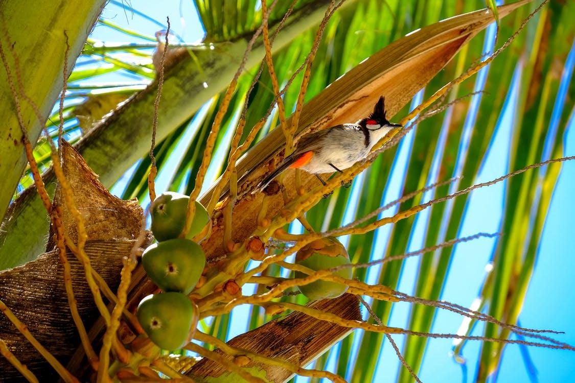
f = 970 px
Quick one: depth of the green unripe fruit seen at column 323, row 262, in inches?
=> About 46.4 inches
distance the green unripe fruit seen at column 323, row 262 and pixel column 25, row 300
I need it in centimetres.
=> About 35.7 centimetres
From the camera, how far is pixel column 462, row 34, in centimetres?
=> About 132.3 centimetres
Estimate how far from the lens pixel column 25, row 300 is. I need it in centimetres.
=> About 115.6 centimetres
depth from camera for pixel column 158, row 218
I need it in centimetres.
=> About 110.9 centimetres
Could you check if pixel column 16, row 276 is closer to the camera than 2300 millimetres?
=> Yes
